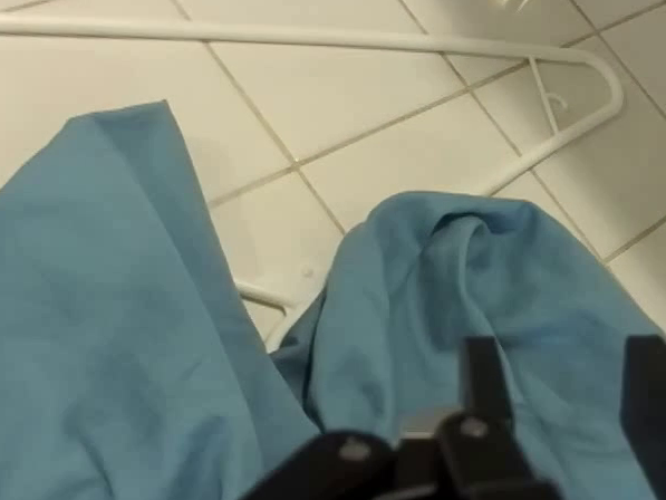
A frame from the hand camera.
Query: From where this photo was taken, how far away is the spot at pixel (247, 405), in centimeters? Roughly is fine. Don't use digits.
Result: twenty-five centimetres
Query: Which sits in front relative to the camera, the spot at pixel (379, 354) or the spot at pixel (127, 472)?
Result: the spot at pixel (127, 472)
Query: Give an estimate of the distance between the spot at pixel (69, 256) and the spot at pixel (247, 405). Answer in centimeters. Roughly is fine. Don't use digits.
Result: seven centimetres
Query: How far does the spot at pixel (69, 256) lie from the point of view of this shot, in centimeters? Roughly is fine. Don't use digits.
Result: twenty-seven centimetres
